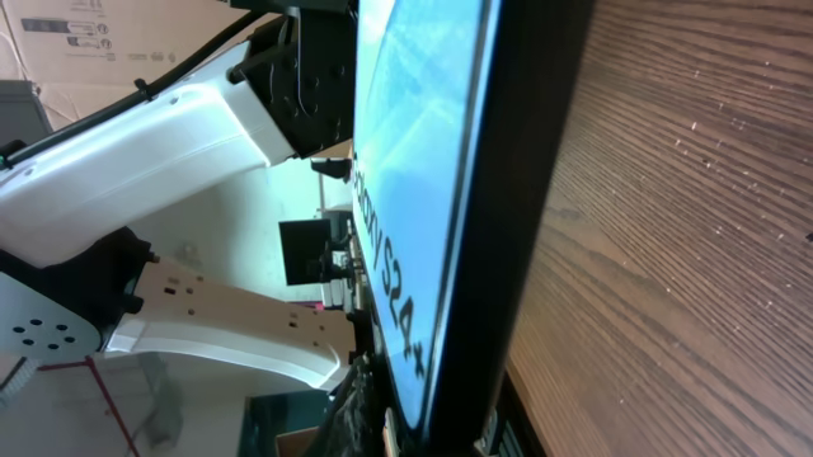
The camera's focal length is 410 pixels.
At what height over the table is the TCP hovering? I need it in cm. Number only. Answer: 15
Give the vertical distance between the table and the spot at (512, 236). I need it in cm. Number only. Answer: 15
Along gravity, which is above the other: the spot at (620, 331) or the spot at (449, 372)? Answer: spot at (449, 372)
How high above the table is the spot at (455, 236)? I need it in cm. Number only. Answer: 15
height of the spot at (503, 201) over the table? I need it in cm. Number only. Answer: 15
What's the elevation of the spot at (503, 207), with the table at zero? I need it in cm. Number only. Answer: 15
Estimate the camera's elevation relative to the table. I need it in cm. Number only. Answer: 16
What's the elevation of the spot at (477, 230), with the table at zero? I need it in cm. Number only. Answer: 15
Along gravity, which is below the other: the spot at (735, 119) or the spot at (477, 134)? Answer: spot at (735, 119)
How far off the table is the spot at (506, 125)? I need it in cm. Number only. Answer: 15
